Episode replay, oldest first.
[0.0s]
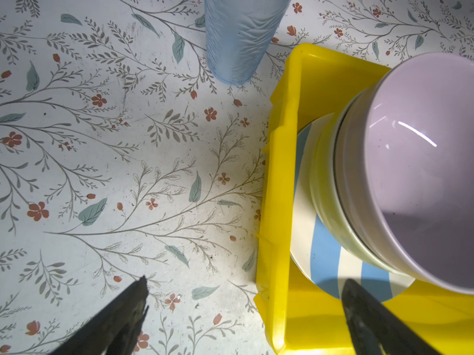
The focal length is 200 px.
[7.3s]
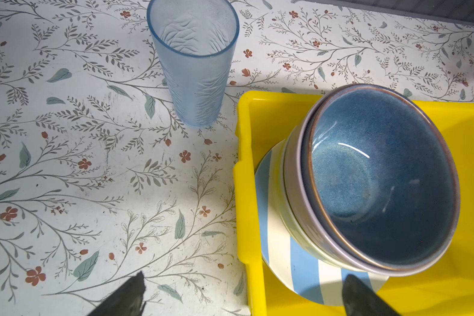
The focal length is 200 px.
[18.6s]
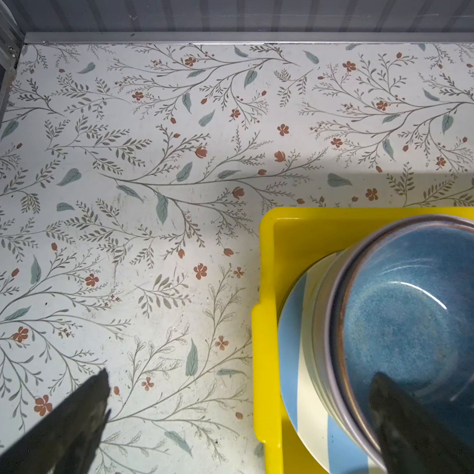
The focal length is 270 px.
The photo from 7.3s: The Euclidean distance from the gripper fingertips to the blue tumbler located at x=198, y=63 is 0.171 m.
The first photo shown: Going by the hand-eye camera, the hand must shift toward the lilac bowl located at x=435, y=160 up.
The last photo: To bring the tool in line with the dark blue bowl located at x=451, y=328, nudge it right.
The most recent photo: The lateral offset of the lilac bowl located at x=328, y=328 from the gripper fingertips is 0.056 m to the right.
